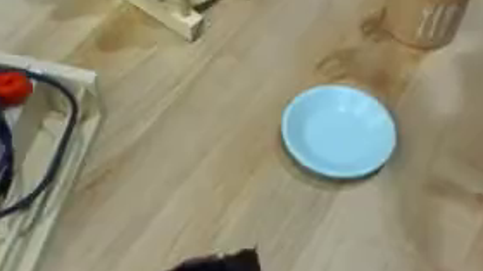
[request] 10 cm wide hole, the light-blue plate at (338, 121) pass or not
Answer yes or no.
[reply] Yes
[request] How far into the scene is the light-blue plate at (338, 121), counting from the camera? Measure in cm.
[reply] 44.7
